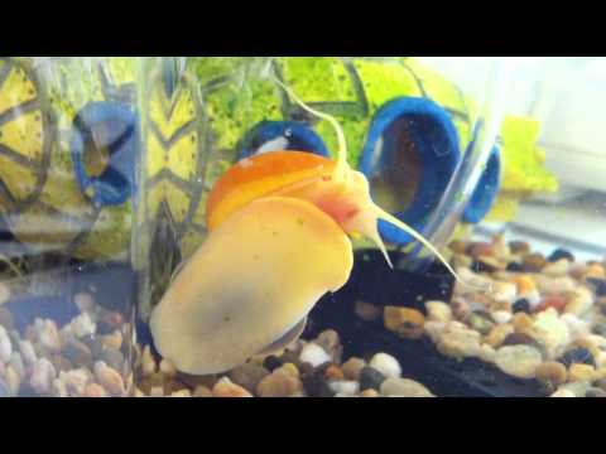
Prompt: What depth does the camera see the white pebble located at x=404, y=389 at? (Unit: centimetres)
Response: 23.2cm.

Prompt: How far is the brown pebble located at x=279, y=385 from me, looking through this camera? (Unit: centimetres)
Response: 23.0cm.

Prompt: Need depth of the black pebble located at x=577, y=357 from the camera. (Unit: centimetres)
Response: 23.7cm.

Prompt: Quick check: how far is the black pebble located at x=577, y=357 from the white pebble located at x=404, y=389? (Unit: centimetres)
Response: 4.2cm.

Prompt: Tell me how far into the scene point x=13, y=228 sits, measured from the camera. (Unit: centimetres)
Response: 25.1cm.

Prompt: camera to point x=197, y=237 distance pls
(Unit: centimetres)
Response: 22.3cm.

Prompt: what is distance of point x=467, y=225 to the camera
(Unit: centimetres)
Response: 22.9cm.

